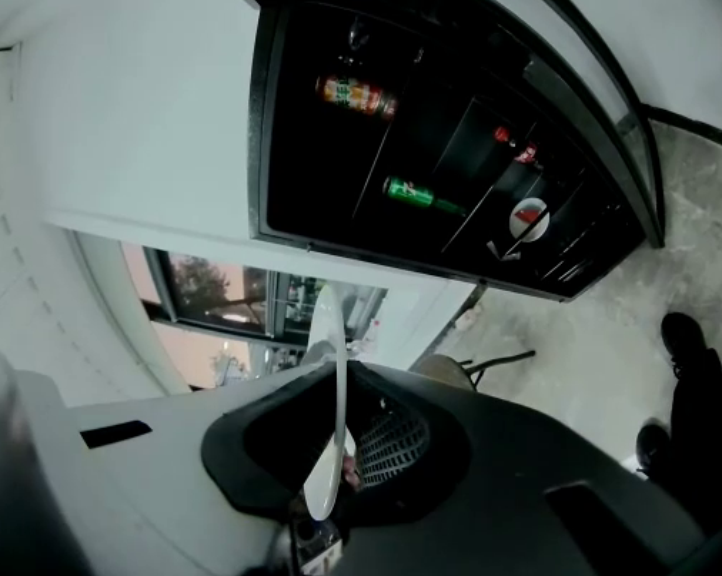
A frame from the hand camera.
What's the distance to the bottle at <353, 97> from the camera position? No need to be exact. about 27 centimeters
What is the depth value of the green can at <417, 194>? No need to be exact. about 46 centimeters
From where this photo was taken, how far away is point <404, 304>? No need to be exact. about 116 centimeters
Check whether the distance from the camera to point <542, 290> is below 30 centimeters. no
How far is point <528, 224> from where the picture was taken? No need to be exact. about 59 centimeters
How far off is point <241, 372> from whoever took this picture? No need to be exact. about 204 centimeters
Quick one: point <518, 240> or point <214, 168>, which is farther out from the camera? point <214, 168>
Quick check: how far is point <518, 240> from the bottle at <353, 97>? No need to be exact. about 48 centimeters
